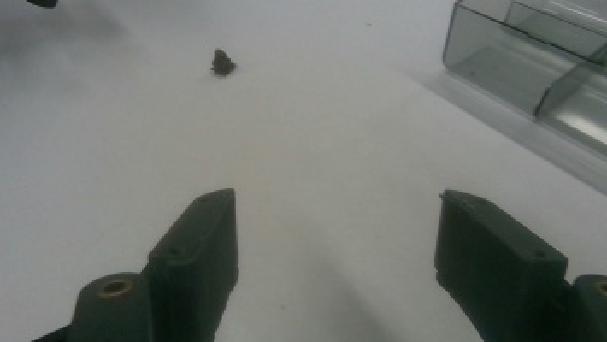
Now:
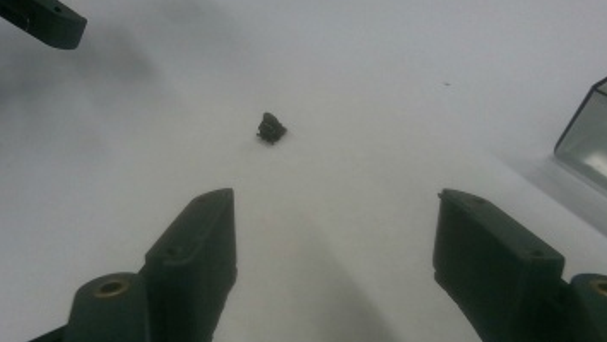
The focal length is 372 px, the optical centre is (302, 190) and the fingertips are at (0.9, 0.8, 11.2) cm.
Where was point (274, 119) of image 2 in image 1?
[225, 55]
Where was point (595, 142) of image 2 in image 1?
[480, 56]
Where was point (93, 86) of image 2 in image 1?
[69, 44]
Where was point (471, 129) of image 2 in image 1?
[383, 54]
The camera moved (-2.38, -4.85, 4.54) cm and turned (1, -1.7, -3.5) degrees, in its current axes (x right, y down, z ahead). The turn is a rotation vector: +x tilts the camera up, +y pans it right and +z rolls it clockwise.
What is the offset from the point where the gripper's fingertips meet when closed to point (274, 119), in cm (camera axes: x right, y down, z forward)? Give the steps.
Same point in image 1: (225, 55)
Lens distortion: small
With the camera's turn undone = (225, 55) rotated by (-1, 1.7, 3.5) degrees = (245, 59)
Disparity in y = 59 − 119 = -60 px
Pixels from centre = 59 − 190 = -131 px
Depth = (focal length × move down − pixels from centre × move ahead) / disparity = (372 × (-4.85) − (-131) × 4.54) / (-60) = (-1804.2 − (-594.74)) / (-60) = -1209.46 / (-60) = 20.2 cm
Right of the camera = (x − centre x) × depth / focal length = (274 − 302) × 20.2 / 372 = -1.5 cm
Down from the camera = (y − centre y) × depth / focal length = (119 − 190) × 20.2 / 372 = -3.9 cm
From the fingertips = (right, down, depth) − fingertips = (-1.5, -3.9, 20.2) − (0.9, 0.8, 11.2) = (-2.4, -4.7, 9.0) cm
Between the fingers? no
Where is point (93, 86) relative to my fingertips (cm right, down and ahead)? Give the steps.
Same point in image 1: (69, 44)
Lens distortion: small
With the camera's turn undone = (69, 44) rotated by (-1, 1.7, 3.5) degrees = (94, 41)
Disparity in y = 41 − 86 = -45 px
Pixels from centre = 41 − 190 = -149 px
Depth = (focal length × move down − pixels from centre × move ahead) / disparity = (372 × (-4.85) − (-149) × 4.54) / (-45) = (-1804.2 − (-676.46)) / (-45) = -1127.74 / (-45) = 25.1 cm
Right of the camera ≈ -14.3 cm
Down from the camera ≈ -7.2 cm
From the fingertips = (right, down, depth) − fingertips = (-14.3, -7.2, 25.1) − (0.9, 0.8, 11.2) = (-15.2, -8.0, 13.9) cm
Between the fingers? no
